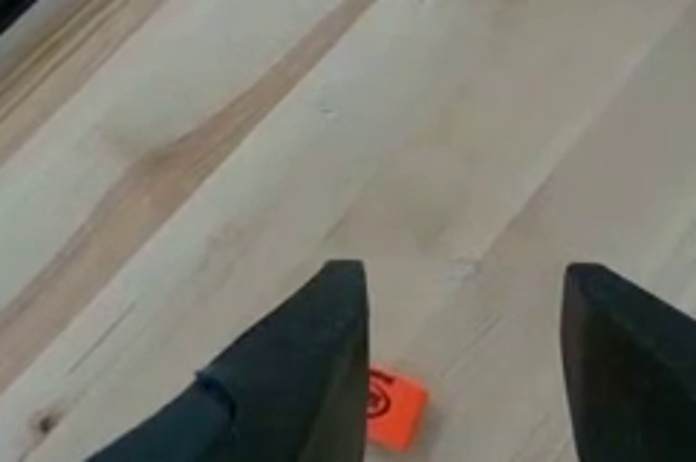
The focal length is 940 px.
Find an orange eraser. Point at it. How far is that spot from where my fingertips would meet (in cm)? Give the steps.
Where the fingertips would meet: at (483, 311), depth ≈ 11.0 cm
Orange eraser: at (399, 397), depth ≈ 29.6 cm
Forward = object depth - fingertip depth = 29.6 - 11.0 = 18.6 cm
Right of the fingertips ≈ -0.9 cm
Down from the fingertips ≈ 6.0 cm
Total distance = √(forward² + right² + down²) = √(18.6² + (-0.9)² + 6.0²) = 19.6 cm
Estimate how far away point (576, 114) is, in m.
0.334
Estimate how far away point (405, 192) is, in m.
0.324
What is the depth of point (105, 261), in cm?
31.6
